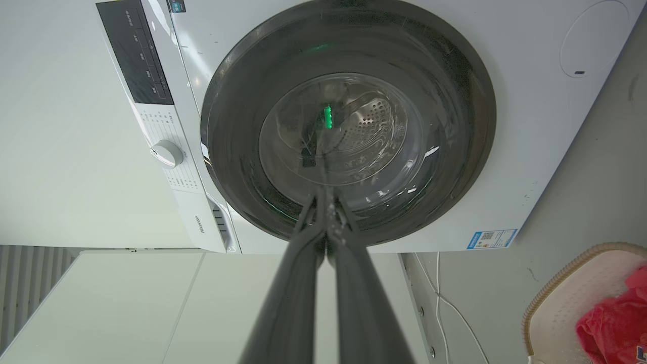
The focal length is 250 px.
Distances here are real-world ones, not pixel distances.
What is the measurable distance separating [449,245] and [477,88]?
413 mm

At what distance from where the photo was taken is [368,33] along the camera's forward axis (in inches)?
12.68

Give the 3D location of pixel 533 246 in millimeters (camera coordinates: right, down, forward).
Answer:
(540, 172, 612)

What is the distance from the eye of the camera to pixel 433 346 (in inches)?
46.45

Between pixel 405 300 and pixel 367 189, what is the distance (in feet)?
3.660

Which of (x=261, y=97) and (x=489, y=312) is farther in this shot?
(x=489, y=312)

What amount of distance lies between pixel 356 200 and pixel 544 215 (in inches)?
18.16

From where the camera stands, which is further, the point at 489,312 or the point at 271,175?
the point at 489,312

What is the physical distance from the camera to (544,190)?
553mm

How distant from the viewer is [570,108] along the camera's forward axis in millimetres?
447

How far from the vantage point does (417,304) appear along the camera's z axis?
1377mm

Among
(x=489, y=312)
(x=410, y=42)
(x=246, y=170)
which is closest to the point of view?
(x=410, y=42)

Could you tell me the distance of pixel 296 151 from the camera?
1.636 feet

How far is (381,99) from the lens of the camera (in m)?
0.416

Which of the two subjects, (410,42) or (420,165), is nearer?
(410,42)

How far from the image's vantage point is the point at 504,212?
57.8 centimetres

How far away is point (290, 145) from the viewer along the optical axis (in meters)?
0.486

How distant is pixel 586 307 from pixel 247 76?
2.185 feet

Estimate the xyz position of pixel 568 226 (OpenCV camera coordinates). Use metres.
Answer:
(0.540, 0.103, 0.516)

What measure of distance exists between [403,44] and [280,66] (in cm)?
17.1

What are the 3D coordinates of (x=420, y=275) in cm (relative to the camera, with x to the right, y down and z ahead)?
(53.9, 52.4, 134.3)

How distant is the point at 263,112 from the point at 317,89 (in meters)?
0.094

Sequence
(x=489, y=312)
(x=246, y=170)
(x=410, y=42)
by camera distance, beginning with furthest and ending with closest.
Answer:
(x=489, y=312), (x=246, y=170), (x=410, y=42)
